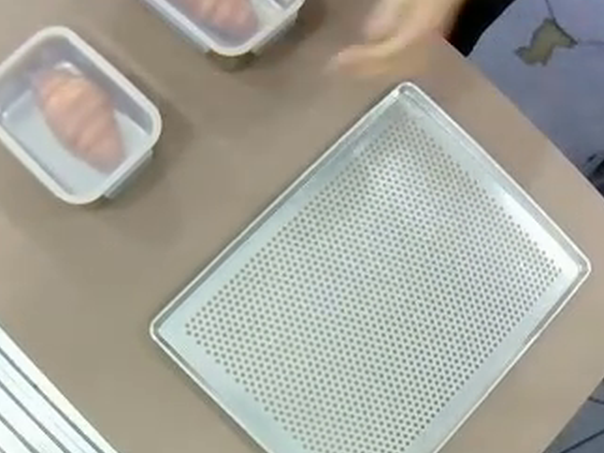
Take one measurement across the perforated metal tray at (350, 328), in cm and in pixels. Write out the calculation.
True size: about 30.4 cm
Opposite edges: (277, 203), (478, 404)
Size in the image = sqrt((478 - 277)^2 + (404 - 203)^2) = 284 px
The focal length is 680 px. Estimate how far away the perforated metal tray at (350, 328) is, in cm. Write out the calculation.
Distance from the camera = focal length * true size / size in the image = 680 * 30.4 / 284 = 72.8 cm
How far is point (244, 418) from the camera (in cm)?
68.7
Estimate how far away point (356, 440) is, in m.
0.694
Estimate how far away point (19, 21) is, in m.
0.713
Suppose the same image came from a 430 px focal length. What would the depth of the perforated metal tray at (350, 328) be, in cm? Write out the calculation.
Distance from the camera = focal length * true size / size in the image = 430 * 30.4 / 284 = 46.0 cm
